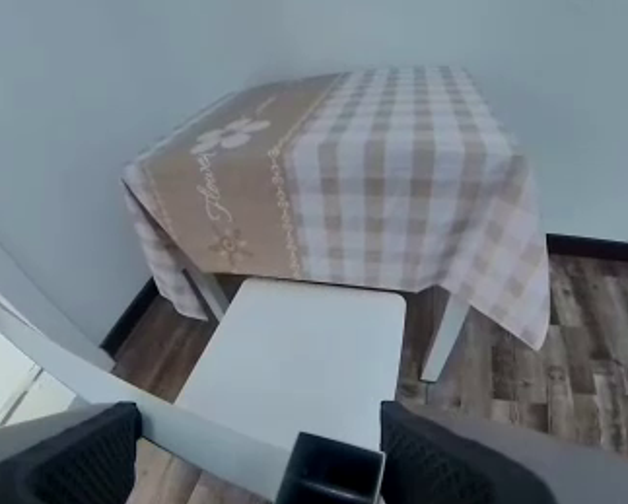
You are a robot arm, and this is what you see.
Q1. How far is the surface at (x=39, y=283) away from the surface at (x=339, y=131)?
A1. 103 centimetres

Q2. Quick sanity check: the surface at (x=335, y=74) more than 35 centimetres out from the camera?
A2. yes

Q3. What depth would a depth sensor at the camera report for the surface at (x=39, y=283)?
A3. 73 centimetres

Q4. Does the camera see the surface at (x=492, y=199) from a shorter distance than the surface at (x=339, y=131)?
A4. yes

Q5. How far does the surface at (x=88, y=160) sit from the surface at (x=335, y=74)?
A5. 93 centimetres

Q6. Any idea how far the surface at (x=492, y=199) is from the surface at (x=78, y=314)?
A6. 128 centimetres

